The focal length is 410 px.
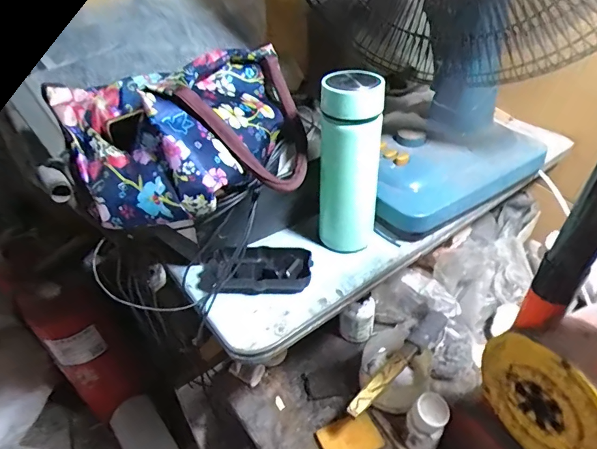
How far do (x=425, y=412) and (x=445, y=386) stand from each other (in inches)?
5.10

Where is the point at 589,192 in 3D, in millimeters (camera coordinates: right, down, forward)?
(209, -23, 295)

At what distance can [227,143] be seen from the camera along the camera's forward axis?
0.383 meters

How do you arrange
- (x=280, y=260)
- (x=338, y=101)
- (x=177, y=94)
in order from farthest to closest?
(x=280, y=260) → (x=338, y=101) → (x=177, y=94)

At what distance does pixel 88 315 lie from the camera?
2.319 feet

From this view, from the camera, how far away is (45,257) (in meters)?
0.730

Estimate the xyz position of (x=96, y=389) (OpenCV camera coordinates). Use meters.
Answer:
(-0.408, 0.334, 0.833)

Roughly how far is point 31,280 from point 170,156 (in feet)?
1.708

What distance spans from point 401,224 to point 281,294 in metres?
0.171

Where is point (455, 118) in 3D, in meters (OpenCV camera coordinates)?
(0.225, -0.151, 0.589)

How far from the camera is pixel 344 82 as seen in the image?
397 mm

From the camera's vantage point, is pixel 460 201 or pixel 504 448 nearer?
pixel 504 448

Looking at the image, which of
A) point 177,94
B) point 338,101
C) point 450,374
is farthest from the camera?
point 450,374

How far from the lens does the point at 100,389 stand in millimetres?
834

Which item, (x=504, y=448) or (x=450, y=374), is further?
(x=450, y=374)

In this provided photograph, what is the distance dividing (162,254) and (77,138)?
0.159 m

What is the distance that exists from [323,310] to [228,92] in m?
0.251

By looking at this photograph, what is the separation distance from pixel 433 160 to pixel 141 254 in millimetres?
384

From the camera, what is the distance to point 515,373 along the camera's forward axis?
15.37 inches

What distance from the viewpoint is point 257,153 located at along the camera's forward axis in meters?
0.422

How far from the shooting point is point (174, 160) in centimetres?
35.2

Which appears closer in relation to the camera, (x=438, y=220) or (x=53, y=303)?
(x=438, y=220)

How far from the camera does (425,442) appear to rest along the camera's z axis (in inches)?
18.30
